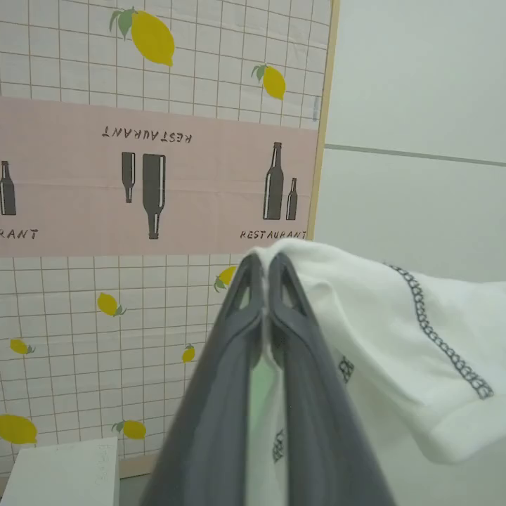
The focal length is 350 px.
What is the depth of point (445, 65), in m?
1.095
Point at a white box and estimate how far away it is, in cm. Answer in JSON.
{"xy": [64, 471], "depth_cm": 74.8}
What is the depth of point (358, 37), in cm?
97.7
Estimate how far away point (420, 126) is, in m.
1.124
